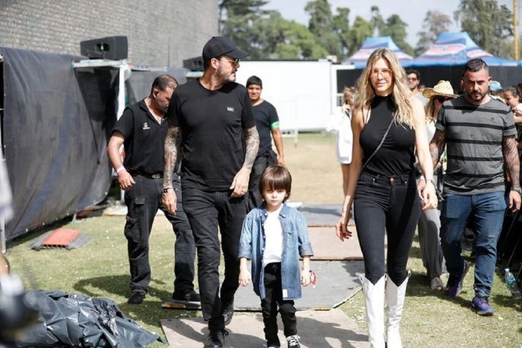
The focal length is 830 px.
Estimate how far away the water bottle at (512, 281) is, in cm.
706.2
